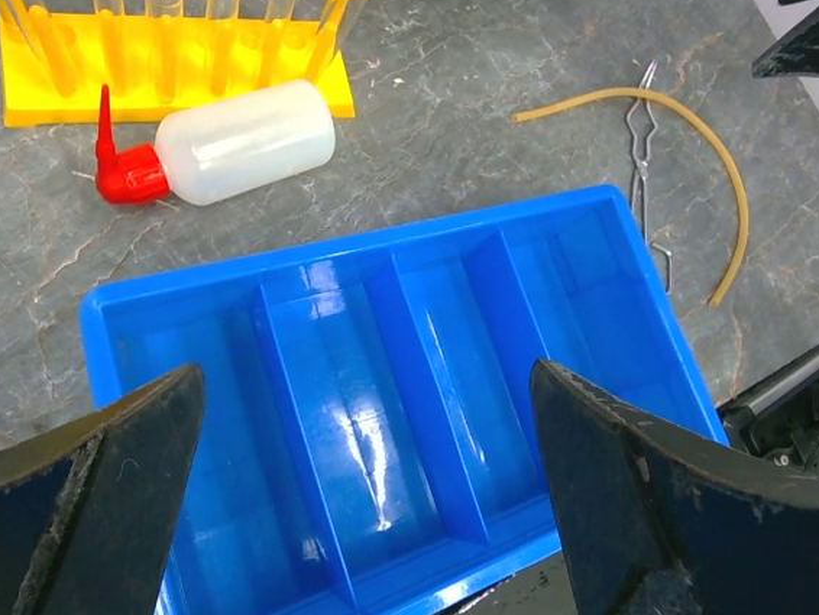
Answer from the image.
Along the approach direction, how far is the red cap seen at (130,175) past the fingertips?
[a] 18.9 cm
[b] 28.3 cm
[a]

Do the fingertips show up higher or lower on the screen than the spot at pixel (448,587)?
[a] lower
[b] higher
[b]

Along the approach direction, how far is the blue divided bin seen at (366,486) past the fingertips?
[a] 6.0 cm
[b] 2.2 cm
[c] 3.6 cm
[a]

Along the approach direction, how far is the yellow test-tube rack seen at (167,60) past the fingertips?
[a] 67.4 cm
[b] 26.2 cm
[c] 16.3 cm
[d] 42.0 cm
[b]

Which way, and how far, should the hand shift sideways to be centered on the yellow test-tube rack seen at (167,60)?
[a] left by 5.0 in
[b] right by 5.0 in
[a]

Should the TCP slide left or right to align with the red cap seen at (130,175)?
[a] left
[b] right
[a]

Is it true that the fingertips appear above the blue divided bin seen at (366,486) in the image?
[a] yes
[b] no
[a]

